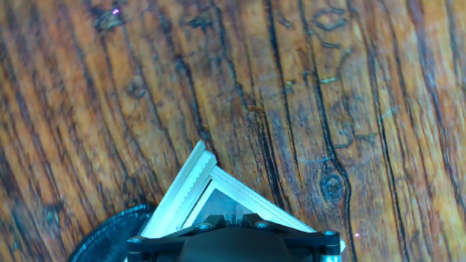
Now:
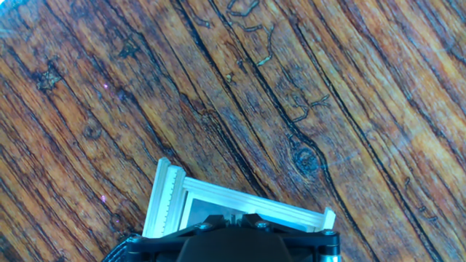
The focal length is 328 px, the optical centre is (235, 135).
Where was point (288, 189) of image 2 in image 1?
[306, 208]
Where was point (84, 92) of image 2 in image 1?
[140, 46]
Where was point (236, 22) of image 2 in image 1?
[316, 33]
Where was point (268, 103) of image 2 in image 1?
[316, 121]
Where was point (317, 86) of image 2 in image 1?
[369, 122]
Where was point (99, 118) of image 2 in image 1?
[147, 78]
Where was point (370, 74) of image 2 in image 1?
[420, 127]
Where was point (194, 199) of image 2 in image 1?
[215, 189]
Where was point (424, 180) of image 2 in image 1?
[430, 237]
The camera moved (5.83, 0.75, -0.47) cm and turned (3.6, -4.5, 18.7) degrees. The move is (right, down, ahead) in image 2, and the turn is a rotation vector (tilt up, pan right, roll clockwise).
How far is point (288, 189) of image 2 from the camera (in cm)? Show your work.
Same point in image 1: (306, 208)
Lens distortion: small
With the camera's turn undone = (306, 208) rotated by (-3.6, 4.5, -18.7) degrees = (358, 199)
Disparity in x = 358 - 288 = 70 px
Pixels from centre = 358 - 235 = 123 px
Depth = (focal length · move right - pixels from centre · move ahead) / disparity = (328 · 5.83 - 123 · (-0.47)) / 70 = (1912.24 - (-57.81)) / 70 = 1970.05 / 70 = 28.1 cm
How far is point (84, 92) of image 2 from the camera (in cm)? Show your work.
Same point in image 1: (140, 46)
Lens distortion: small
With the camera's turn undone = (140, 46) rotated by (-3.6, 4.5, -18.7) degrees = (149, 99)
Disparity in x = 149 - 84 = 65 px
Pixels from centre = 149 - 235 = -86 px
Depth = (focal length · move right - pixels from centre · move ahead) / disparity = (328 · 5.83 - (-86) · (-0.47)) / 65 = (1912.24 - 40.42) / 65 = 1871.82 / 65 = 28.8 cm
